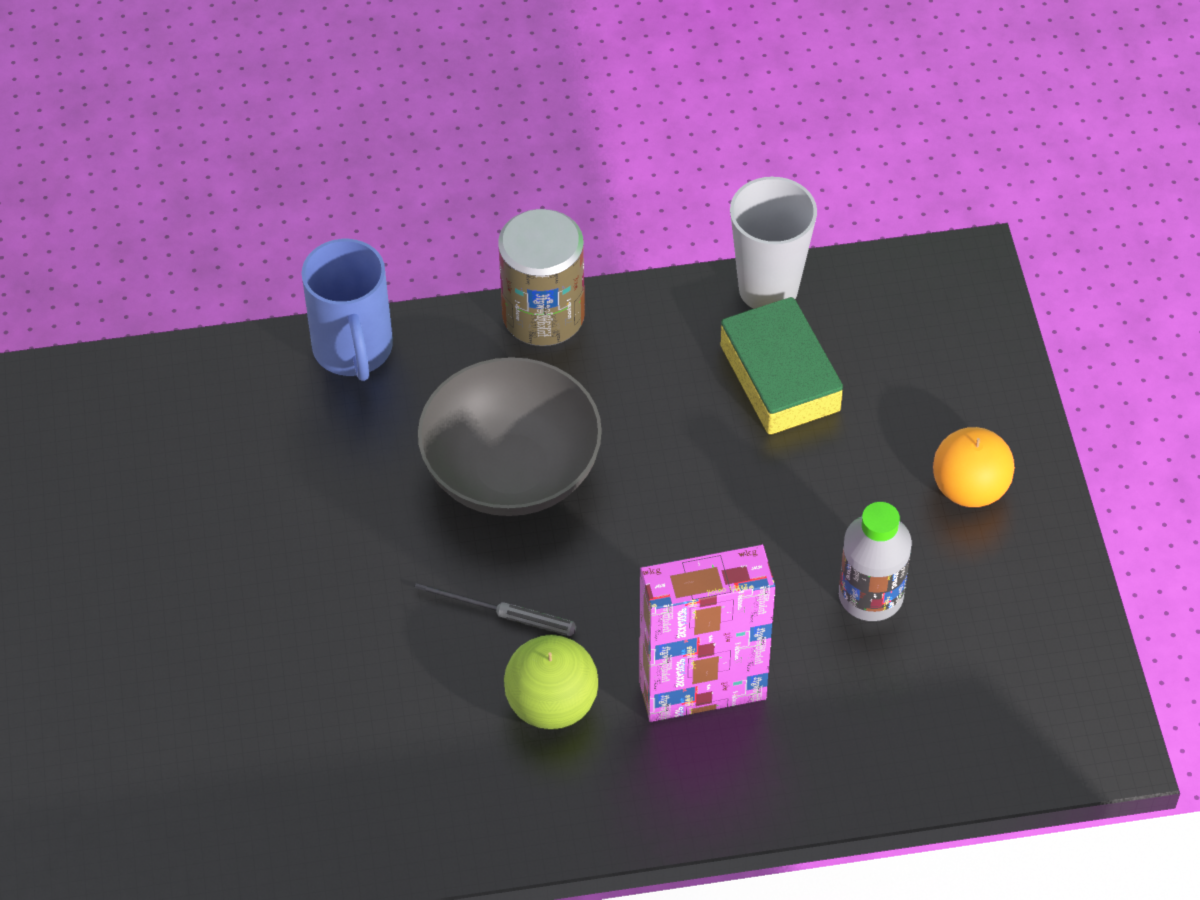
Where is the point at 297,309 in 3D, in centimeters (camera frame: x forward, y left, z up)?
(353.4, 35.7, 16.6)

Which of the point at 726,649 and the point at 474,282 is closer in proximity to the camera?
the point at 726,649

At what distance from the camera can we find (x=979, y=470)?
2.522m

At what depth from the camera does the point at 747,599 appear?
7.631 ft

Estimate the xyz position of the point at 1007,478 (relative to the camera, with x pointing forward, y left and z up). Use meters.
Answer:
(2.535, -0.345, -0.024)

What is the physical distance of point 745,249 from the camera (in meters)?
2.617

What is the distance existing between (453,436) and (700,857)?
1.475 feet

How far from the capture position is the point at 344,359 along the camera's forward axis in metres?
2.633

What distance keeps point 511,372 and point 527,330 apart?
0.198 feet

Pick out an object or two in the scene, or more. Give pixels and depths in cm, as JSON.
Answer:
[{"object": "bowl", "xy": [509, 436], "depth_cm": 261.0}, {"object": "screwdriver", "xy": [515, 613], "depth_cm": 249.8}]

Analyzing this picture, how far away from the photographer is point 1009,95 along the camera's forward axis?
3.716m

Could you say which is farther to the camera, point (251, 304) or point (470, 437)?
point (251, 304)

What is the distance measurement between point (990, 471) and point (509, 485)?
1.350ft

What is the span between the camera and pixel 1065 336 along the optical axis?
3504mm

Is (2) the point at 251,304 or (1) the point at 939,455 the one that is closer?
(1) the point at 939,455

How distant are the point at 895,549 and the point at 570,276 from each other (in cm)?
38.9

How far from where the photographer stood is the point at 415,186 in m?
3.640

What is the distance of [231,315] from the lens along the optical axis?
3.530 metres
